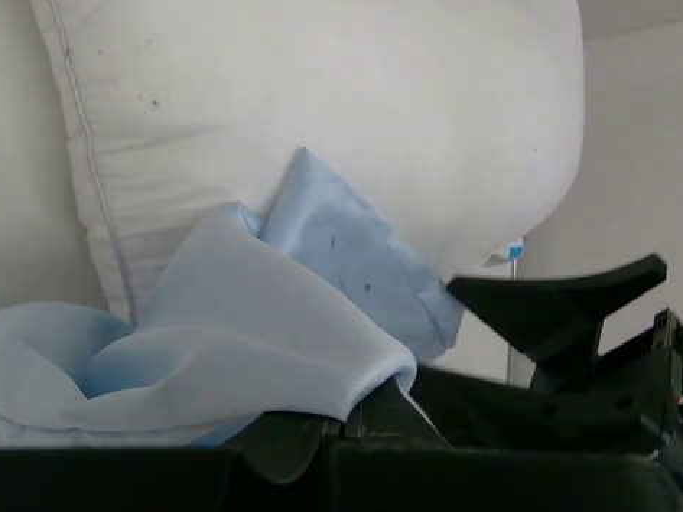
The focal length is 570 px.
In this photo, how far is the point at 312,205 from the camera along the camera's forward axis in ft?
0.999

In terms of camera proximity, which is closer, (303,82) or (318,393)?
(318,393)

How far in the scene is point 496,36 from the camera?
0.472 metres

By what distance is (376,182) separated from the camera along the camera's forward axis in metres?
0.352

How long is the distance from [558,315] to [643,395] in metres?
0.110

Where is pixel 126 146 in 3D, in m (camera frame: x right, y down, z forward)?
(-0.106, -0.054, 0.290)

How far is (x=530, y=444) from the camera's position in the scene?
10.09 inches

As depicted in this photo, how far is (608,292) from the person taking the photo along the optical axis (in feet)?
1.018

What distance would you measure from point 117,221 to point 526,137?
1.164 ft

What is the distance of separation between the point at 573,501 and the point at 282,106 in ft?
0.960

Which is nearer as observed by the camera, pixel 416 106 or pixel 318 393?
pixel 318 393

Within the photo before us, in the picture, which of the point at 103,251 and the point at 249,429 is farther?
the point at 103,251

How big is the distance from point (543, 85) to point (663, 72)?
17.34 inches

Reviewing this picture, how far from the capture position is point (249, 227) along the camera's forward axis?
0.943 ft

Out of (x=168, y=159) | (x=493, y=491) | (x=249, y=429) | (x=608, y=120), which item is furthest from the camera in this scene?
(x=608, y=120)

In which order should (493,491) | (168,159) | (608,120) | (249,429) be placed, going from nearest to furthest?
(493,491), (249,429), (168,159), (608,120)

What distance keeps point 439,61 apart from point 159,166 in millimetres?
216

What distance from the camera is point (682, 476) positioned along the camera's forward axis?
0.815 feet

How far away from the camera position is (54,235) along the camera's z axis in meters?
0.355

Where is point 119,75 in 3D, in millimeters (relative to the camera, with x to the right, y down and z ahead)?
(-107, -87, 285)

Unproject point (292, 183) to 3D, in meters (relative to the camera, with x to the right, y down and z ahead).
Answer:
(-0.025, -0.037, 0.303)

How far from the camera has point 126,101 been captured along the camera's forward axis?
0.286 metres

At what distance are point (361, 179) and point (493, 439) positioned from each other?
166 millimetres
